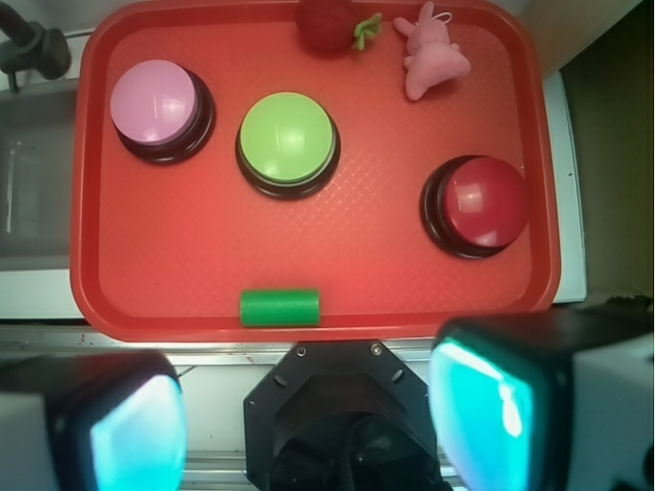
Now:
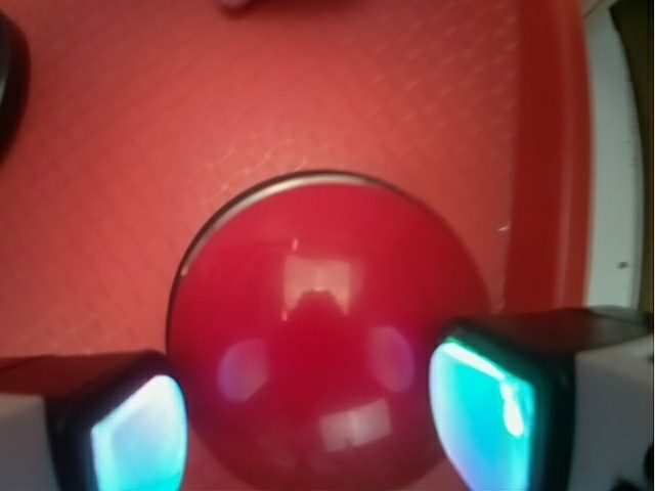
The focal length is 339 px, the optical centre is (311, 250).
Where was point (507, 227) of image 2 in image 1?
[523, 167]
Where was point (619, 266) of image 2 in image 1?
[568, 175]
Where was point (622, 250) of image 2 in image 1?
[569, 168]
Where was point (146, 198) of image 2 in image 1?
[397, 176]
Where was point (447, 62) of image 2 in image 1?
[490, 109]
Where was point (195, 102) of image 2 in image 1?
[406, 139]
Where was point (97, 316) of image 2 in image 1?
[389, 220]
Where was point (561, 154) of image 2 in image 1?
[537, 138]
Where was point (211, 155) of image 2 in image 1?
[416, 157]
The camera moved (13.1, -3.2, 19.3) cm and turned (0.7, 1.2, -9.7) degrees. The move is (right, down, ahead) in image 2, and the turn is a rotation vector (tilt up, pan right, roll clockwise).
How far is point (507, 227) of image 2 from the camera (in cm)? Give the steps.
Match in image 1: (523, 167)
Lens distortion: too large to triangulate
Depth by eye ≈ 11.1 cm
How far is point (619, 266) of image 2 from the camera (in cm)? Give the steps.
Match in image 1: (568, 175)
Lens distortion: too large to triangulate
Depth by eye ≈ 11.4 cm
